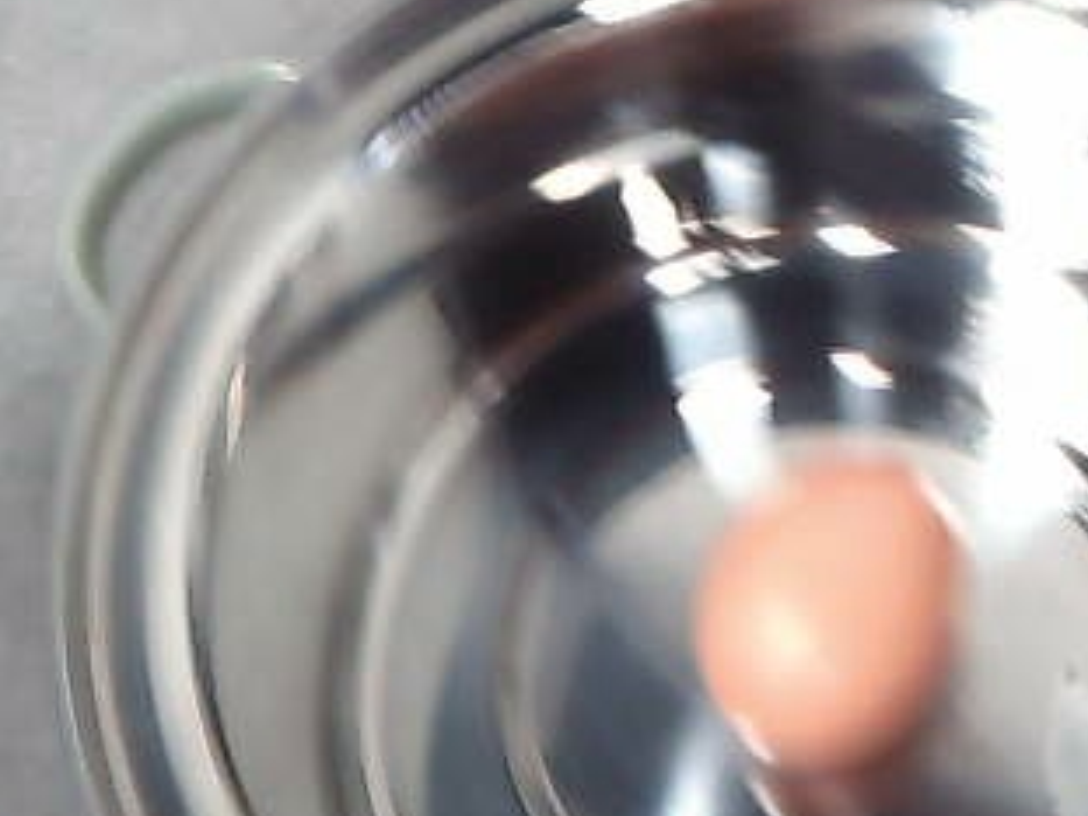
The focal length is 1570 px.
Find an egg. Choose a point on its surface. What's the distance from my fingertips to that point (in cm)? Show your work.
Where the fingertips would meet: pixel (526, 747), depth ≈ 13.4 cm
Egg: pixel (827, 611), depth ≈ 27.1 cm
Ahead = object depth - fingertip depth = 27.1 - 13.4 = 13.7 cm
Right of the fingertips ≈ 5.1 cm
Down from the fingertips ≈ 0.3 cm
Total distance = √(ahead² + right² + down²) = √(13.7² + 5.1² + 0.3²) = 14.6 cm
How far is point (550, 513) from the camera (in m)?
0.34
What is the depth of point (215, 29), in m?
0.50
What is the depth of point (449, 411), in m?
0.33
